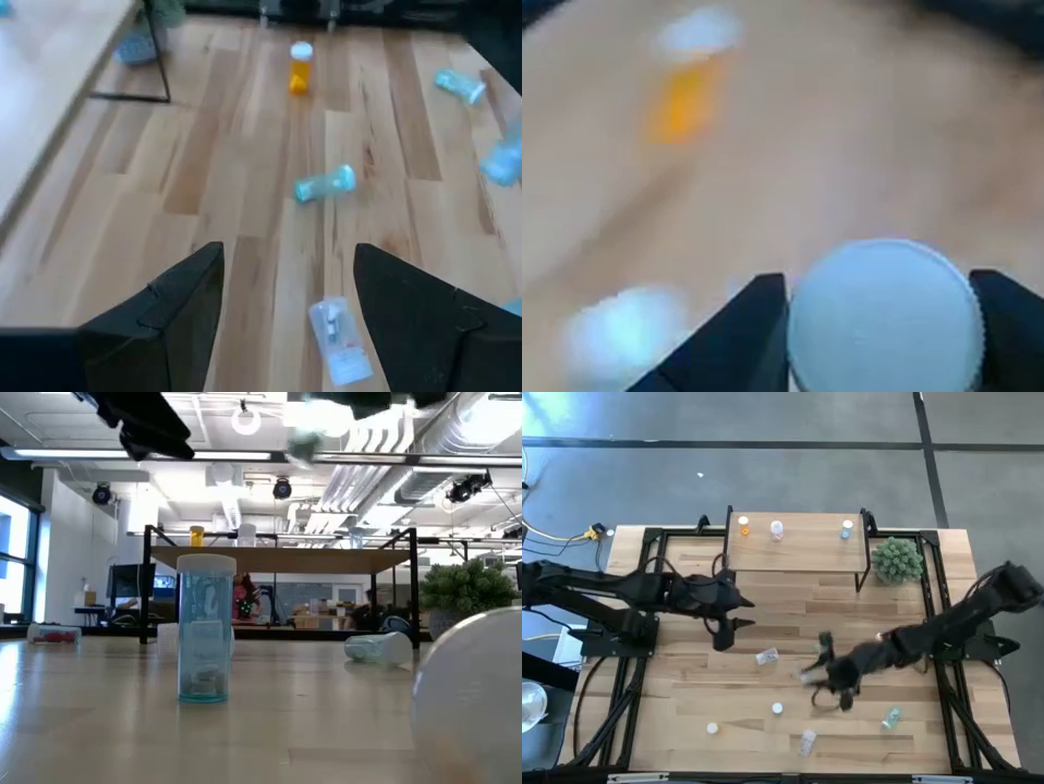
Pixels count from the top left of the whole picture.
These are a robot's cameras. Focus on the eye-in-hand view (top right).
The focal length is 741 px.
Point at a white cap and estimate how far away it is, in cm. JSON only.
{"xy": [885, 331], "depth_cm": 9.1}
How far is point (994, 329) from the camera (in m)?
0.089
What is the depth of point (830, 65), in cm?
48.5
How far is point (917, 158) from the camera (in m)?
0.443
